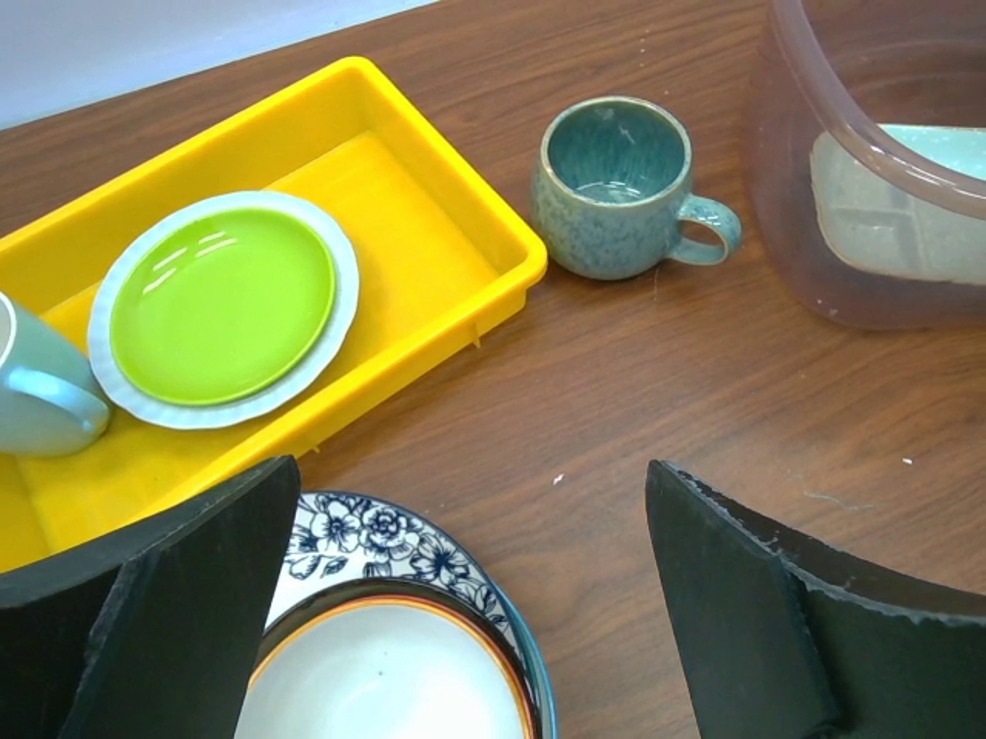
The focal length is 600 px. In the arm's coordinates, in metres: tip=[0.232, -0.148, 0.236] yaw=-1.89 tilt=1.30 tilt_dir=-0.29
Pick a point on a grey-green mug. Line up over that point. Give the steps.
Grey-green mug: pixel (618, 208)
Where the gripper would land: (517, 585)
Gap right in the picture ≈ 0.067 m
Gap up in the picture ≈ 0.198 m
Picture right, in the arm's axes = (cos(yaw), sin(yaw)) = (cos(-1.89), sin(-1.89)) = (-0.314, -0.949)
Picture up, in the arm's axes = (-sin(yaw), cos(yaw)) = (0.949, -0.314)
Move = gap right × picture right + gap up × picture up = 0.067 × (-0.314, -0.949) + 0.198 × (0.949, -0.314) = (0.167, -0.126) m
Goal = tip + move = (0.232, -0.148) + (0.167, -0.126) = (0.399, -0.274) m
Distance to move = √(0.167² + (-0.126)²) = 0.209 m
Lined up before moving (within 0.02 m)? 0.209 ≥ 0.02, so no
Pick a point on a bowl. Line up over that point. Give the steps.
Bowl: pixel (375, 658)
Where the gripper would land: (517, 585)
Gap right in the picture ≈ -0.054 m
Gap up in the picture ≈ -0.040 m
Picture right, in the arm's axes = (cos(yaw), sin(yaw)) = (cos(-1.89), sin(-1.89)) = (-0.314, -0.949)
Picture up, in the arm's axes = (-sin(yaw), cos(yaw)) = (0.949, -0.314)
Move = gap right × picture right + gap up × picture up = -0.054 × (-0.314, -0.949) + (-0.040) × (0.949, -0.314) = (-0.021, 0.064) m
Goal = tip + move = (0.232, -0.148) + (-0.021, 0.064) = (0.211, -0.084) m
Distance to move = √((-0.021)² + 0.064²) = 0.067 m
Lined up before moving (within 0.02 m)? 0.067 ≥ 0.02, so no
